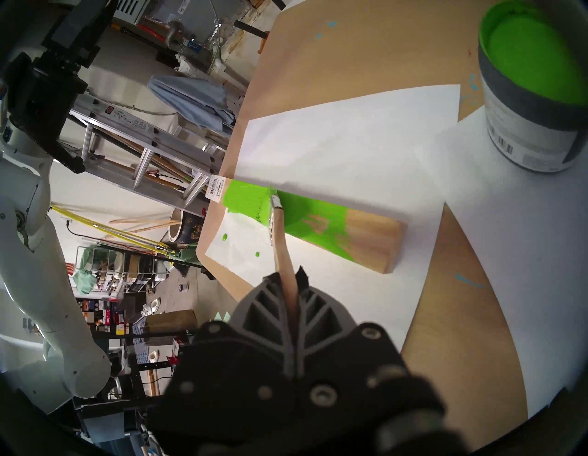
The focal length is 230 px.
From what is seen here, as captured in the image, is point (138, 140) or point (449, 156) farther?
point (138, 140)

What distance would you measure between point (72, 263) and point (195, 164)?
2.637 m

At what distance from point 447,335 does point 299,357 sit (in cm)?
11.9

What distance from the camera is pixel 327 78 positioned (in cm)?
23.8

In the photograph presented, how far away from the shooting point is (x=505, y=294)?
10.8 centimetres

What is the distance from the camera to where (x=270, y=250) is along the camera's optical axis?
0.250m

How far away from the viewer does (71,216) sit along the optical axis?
1.698 m

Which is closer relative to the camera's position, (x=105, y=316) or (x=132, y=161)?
(x=132, y=161)

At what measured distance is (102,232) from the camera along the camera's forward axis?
2.011 m

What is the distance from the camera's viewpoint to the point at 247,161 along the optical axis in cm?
31.8

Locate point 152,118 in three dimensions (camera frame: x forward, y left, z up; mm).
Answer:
(1250, 849, 628)

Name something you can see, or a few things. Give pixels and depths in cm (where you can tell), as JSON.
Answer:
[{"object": "handle", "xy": [283, 251], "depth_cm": 13.9}, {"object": "silver band", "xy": [275, 201]}]

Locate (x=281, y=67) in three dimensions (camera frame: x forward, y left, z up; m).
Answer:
(0.306, 0.015, 0.224)

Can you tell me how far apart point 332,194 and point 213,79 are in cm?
133.0

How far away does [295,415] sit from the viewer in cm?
4.6

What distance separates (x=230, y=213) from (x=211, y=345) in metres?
0.268

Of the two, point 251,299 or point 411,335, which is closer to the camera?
point 251,299

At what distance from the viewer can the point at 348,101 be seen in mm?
213
